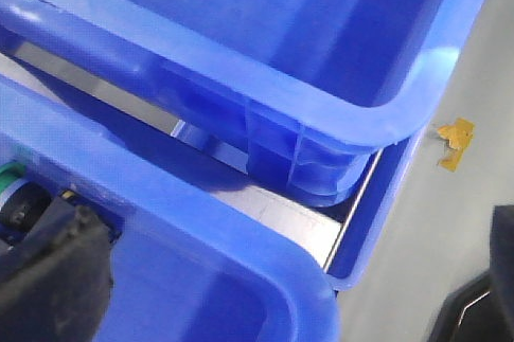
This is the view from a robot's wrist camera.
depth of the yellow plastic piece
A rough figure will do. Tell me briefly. Maybe 1300 mm.
